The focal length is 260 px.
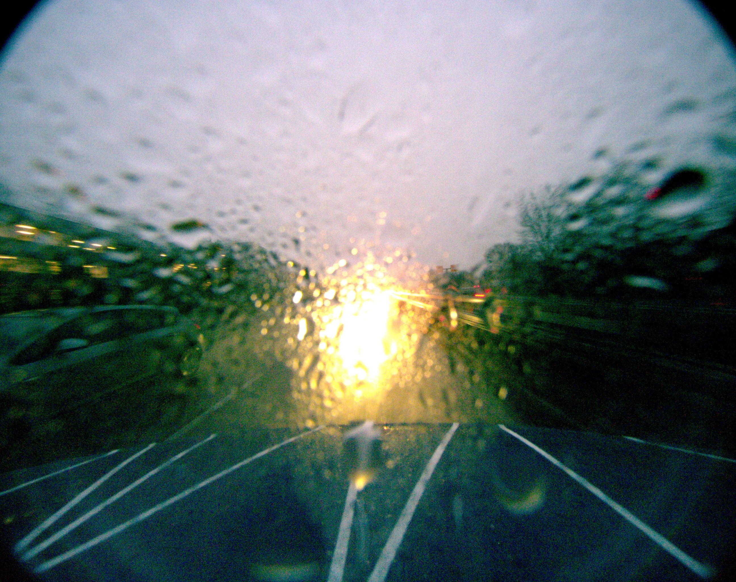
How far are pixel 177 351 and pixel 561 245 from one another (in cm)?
3851

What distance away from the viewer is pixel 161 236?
1033 inches

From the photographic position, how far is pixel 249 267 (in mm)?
44636

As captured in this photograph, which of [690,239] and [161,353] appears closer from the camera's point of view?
[161,353]

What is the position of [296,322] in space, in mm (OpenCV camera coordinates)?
(-4299, 1655, 15124)

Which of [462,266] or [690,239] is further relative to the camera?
[462,266]

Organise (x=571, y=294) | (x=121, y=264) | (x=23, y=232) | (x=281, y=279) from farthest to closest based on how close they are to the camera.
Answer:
(x=281, y=279) → (x=571, y=294) → (x=121, y=264) → (x=23, y=232)

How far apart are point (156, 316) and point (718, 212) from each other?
29383mm

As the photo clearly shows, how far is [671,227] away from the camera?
72.0ft

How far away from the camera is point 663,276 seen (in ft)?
61.9

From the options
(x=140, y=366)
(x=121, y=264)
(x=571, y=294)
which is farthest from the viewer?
(x=571, y=294)

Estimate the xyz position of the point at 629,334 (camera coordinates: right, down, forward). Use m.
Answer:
(3.07, 0.48, 3.05)

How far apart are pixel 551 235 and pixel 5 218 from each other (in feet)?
172

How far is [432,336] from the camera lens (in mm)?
8922

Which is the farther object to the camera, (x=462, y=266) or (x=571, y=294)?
(x=462, y=266)

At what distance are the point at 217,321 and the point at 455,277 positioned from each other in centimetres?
6588

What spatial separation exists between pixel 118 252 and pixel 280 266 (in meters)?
41.7

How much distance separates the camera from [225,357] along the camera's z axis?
6403mm

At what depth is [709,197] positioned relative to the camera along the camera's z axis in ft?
55.3

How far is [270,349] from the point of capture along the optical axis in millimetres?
7974

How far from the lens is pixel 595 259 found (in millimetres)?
28963

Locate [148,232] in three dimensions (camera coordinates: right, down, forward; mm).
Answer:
(-23285, -6401, 27213)

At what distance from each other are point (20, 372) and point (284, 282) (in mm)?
63143
